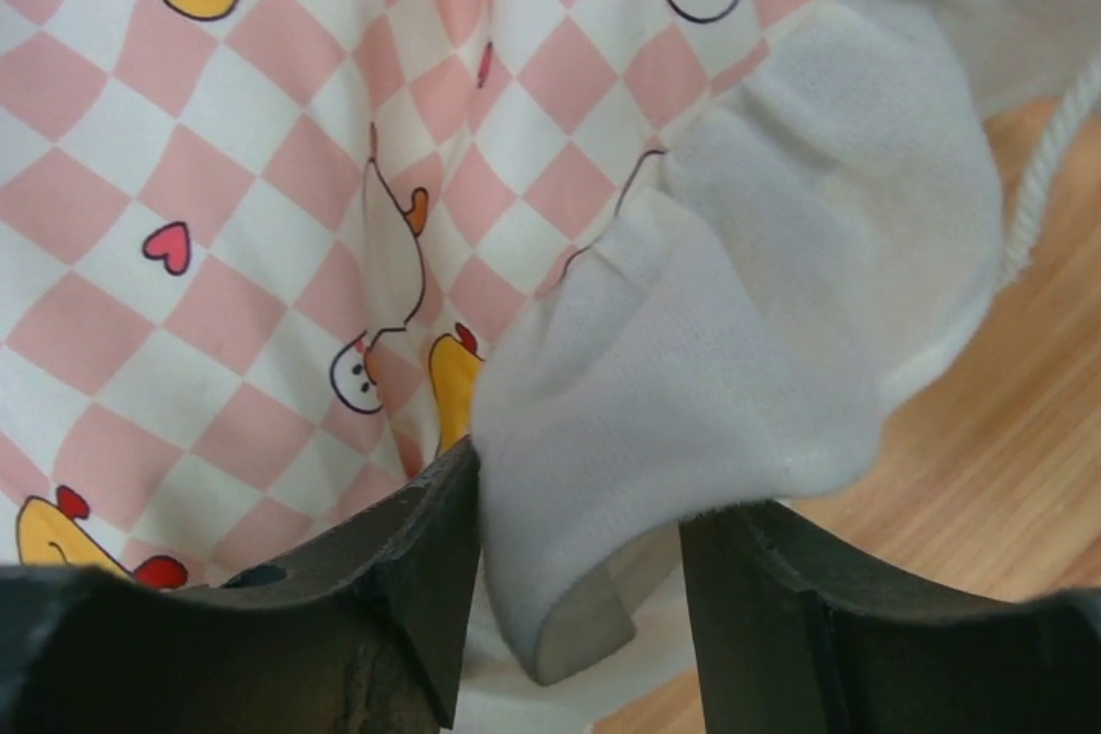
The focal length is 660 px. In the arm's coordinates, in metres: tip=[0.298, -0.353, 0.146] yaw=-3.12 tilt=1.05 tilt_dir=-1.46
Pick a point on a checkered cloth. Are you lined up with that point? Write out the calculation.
Checkered cloth: pixel (136, 121)
Going straight down, the gripper lands at: (582, 449)
Offset right in the image ≈ -0.070 m
Offset up in the image ≈ 0.054 m
Image right, in the arm's axes = (cos(yaw), sin(yaw)) = (cos(-3.12), sin(-3.12)) = (-1.000, -0.022)
Image up, in the arm's axes = (-sin(yaw), cos(yaw)) = (0.022, -1.000)
Move = offset right × image right + offset up × image up = -0.070 × (-1.000, -0.022) + 0.054 × (0.022, -1.000) = (0.071, -0.052) m
Goal = tip + move = (0.298, -0.353) + (0.071, -0.052) = (0.369, -0.405) m
Length of the move = √(0.071² + (-0.052)²) = 0.088 m
Lined up (within 0.02 m)? 0.088 ≥ 0.02, so no
